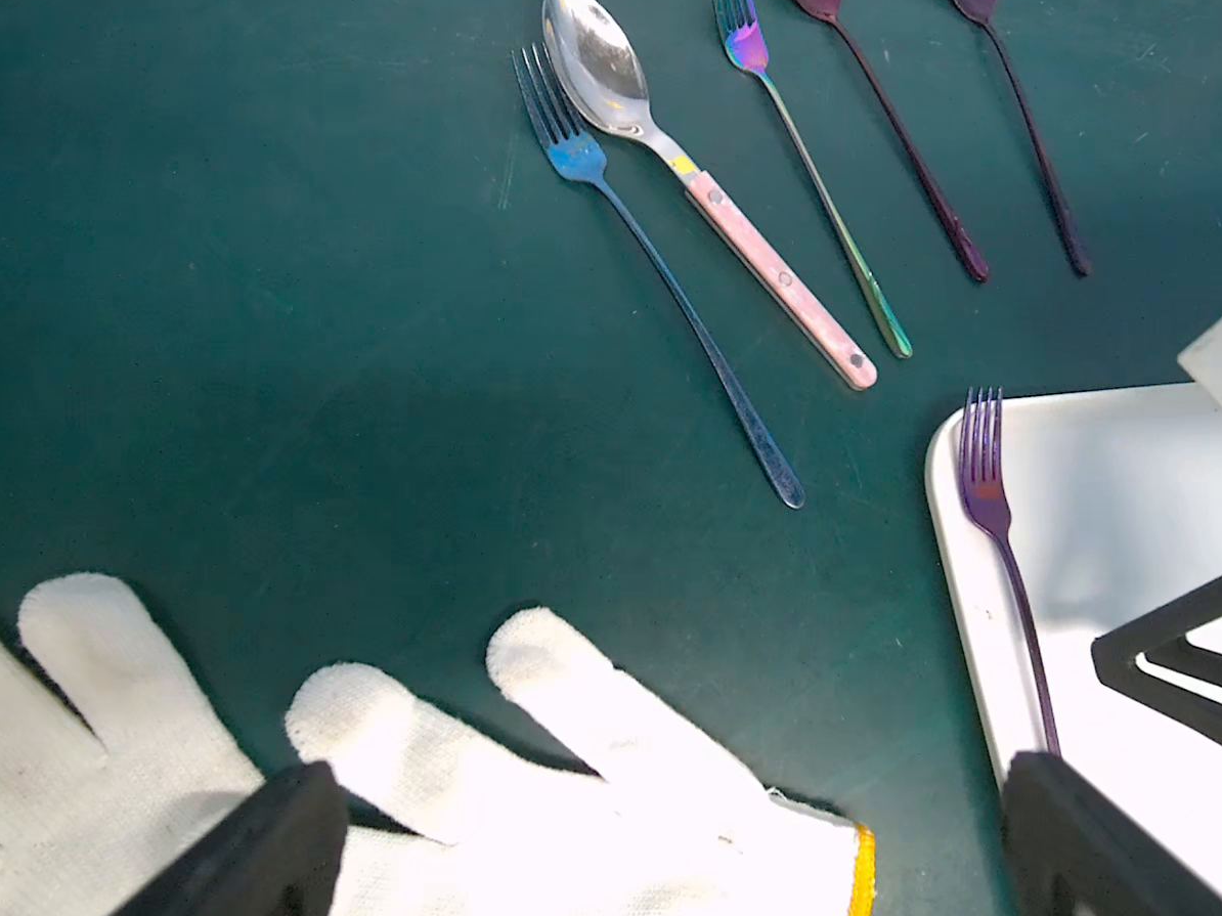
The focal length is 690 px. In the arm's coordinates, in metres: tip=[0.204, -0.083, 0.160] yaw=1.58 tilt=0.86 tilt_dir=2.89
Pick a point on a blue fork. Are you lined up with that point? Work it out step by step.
Blue fork: at (574, 148)
Going straight down, the gripper lands at: (548, 685)
Error right in the image ≈ -0.001 m
Error up in the image ≈ 0.197 m
Image right, in the arm's axes = (cos(yaw), sin(yaw)) = (cos(1.58), sin(1.58)) = (-0.009, 1.000)
Image up, in the arm's axes = (-sin(yaw), cos(yaw)) = (-1.000, -0.009)
Move = error right × image right + error up × image up = -0.001 × (-0.009, 1.000) + 0.197 × (-1.000, -0.009) = (-0.197, -0.003) m
New position = tip + move = (0.204, -0.083) + (-0.197, -0.003) = (0.007, -0.086) m
Length of the move = √((-0.197)² + (-0.003)²) = 0.197 m
Lined up (within 0.02 m)? 0.197 ≥ 0.02, so no
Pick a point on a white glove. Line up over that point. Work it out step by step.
White glove: at (24, 731)
Going straight down, the gripper lands at: (548, 685)
Error right in the image ≈ -0.143 m
Error up in the image ≈ -0.009 m
Image right, in the arm's axes = (cos(yaw), sin(yaw)) = (cos(1.58), sin(1.58)) = (-0.009, 1.000)
Image up, in the arm's axes = (-sin(yaw), cos(yaw)) = (-1.000, -0.009)
Move = error right × image right + error up × image up = -0.143 × (-0.009, 1.000) + (-0.009) × (-1.000, -0.009) = (0.010, -0.143) m
New position = tip + move = (0.204, -0.083) + (0.010, -0.143) = (0.214, -0.226) m
Length of the move = √(0.010² + (-0.143)²) = 0.143 m
Lined up before moving (within 0.02 m)? 0.143 ≥ 0.02, so no
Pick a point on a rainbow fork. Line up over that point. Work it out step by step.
Rainbow fork: at (738, 32)
Going straight down, the gripper lands at: (548, 685)
Error right in the image ≈ 0.076 m
Error up in the image ≈ 0.275 m
Image right, in the arm's axes = (cos(yaw), sin(yaw)) = (cos(1.58), sin(1.58)) = (-0.009, 1.000)
Image up, in the arm's axes = (-sin(yaw), cos(yaw)) = (-1.000, -0.009)
Move = error right × image right + error up × image up = 0.076 × (-0.009, 1.000) + 0.275 × (-1.000, -0.009) = (-0.276, 0.074) m
New position = tip + move = (0.204, -0.083) + (-0.276, 0.074) = (-0.072, -0.009) m
Length of the move = √((-0.276)² + 0.074²) = 0.286 m
Lined up before moving (within 0.02 m)? 0.286 ≥ 0.02, so no
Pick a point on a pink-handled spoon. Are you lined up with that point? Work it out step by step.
Pink-handled spoon: at (606, 63)
Going straight down, the gripper lands at: (548, 685)
Error right in the image ≈ 0.008 m
Error up in the image ≈ 0.229 m
Image right, in the arm's axes = (cos(yaw), sin(yaw)) = (cos(1.58), sin(1.58)) = (-0.009, 1.000)
Image up, in the arm's axes = (-sin(yaw), cos(yaw)) = (-1.000, -0.009)
Move = error right × image right + error up × image up = 0.008 × (-0.009, 1.000) + 0.229 × (-1.000, -0.009) = (-0.229, 0.006) m
New position = tip + move = (0.204, -0.083) + (-0.229, 0.006) = (-0.025, -0.077) m
Length of the move = √((-0.229)² + 0.006²) = 0.229 m
Lined up (within 0.02 m)? 0.229 ≥ 0.02, so no
